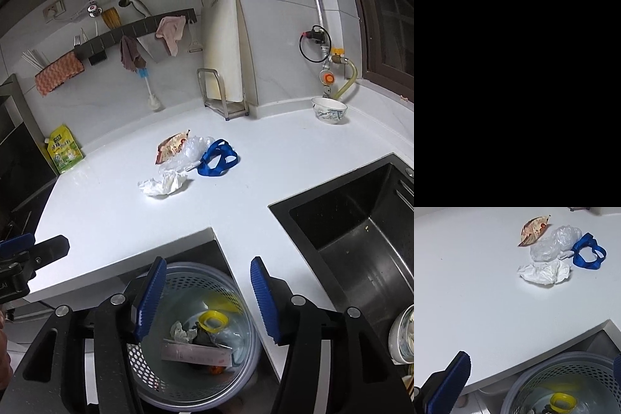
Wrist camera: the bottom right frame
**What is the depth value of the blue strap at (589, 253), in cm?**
42.0 centimetres

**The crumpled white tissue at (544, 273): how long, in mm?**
89 millimetres

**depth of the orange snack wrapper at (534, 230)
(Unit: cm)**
42.7 centimetres

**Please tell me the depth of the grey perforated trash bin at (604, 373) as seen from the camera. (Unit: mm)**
351 millimetres

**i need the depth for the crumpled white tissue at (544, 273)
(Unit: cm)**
33.8 centimetres

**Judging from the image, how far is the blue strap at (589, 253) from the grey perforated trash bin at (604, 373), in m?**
0.265 metres

